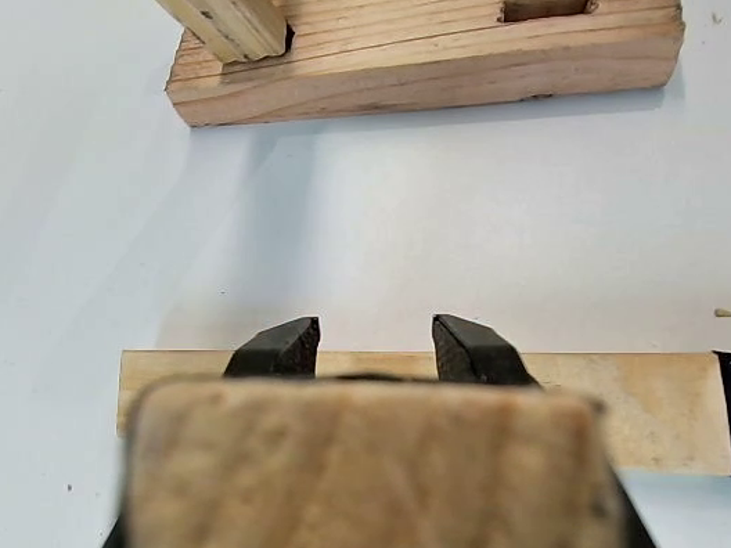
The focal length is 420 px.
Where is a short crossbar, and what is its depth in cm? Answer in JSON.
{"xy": [364, 482], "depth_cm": 5.2}
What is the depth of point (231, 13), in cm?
18.2
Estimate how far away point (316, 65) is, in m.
0.198
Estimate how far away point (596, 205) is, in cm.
17.3
